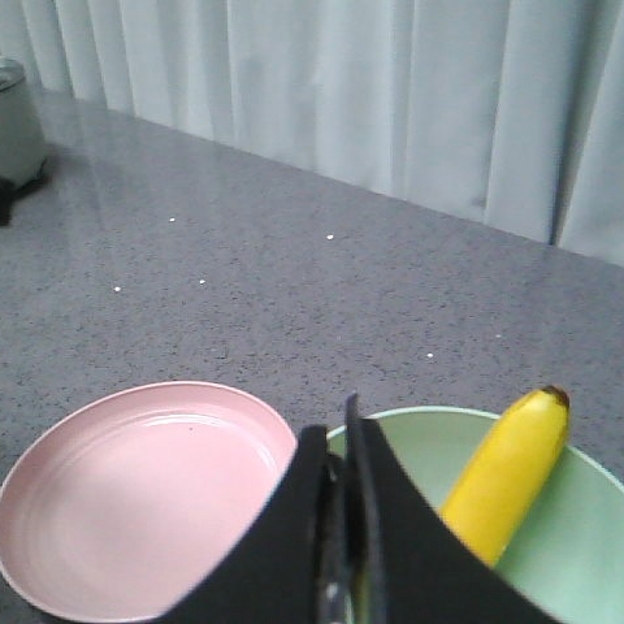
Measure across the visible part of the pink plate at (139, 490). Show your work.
Real size: about 19.5 cm
Opposite edges: (28, 601), (239, 390)
Size in the image = sqrt((239 - 28)^2 + (601 - 390)^2) = 298 px
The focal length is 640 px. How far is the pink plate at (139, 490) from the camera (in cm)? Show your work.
Distance = focal length * real size / size in the image = 640 * 19.5 / 298 = 41.9 cm
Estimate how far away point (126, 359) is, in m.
0.580
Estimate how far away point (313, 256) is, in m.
0.731
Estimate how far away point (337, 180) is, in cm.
90.8
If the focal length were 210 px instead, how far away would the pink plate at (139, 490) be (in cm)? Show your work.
Distance = focal length * real size / size in the image = 210 * 19.5 / 298 = 13.7 cm
